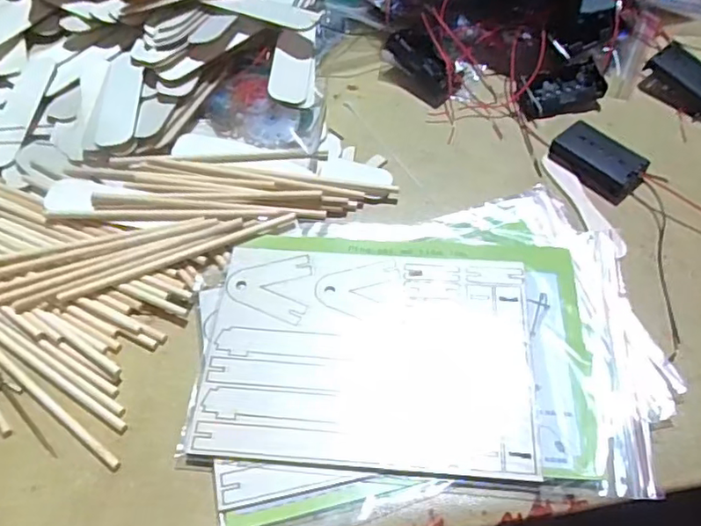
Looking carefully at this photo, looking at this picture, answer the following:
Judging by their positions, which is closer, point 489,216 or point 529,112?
point 489,216

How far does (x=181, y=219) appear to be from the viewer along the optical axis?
1.239ft

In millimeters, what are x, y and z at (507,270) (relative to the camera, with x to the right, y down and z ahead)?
(95, 5, 358)

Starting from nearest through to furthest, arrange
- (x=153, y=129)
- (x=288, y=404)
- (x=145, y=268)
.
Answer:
(x=288, y=404) → (x=145, y=268) → (x=153, y=129)

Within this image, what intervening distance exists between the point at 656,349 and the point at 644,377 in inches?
0.79

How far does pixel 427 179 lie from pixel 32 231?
10.36 inches

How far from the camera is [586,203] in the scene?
38.7 centimetres

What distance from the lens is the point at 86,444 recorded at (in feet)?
1.03

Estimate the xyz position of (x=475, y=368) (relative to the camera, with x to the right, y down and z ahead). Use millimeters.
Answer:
(69, 58, 325)

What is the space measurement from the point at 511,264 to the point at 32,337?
0.29 metres

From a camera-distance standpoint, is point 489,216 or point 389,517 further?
point 489,216

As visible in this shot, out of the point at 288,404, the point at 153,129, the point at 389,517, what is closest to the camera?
the point at 389,517

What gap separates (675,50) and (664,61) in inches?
0.50

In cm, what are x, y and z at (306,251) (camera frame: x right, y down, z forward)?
(-2.8, -0.7, 37.2)

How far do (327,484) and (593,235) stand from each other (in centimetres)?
22.0

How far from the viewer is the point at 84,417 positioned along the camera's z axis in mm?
325

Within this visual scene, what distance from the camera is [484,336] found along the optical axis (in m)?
0.34

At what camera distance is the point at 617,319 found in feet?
1.11

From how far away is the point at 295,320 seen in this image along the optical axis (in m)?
0.35

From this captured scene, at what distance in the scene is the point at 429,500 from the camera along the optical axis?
0.29m

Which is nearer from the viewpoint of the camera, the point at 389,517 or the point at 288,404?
the point at 389,517

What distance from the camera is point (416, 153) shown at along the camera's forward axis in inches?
16.73

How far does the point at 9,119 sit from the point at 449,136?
32.7 centimetres
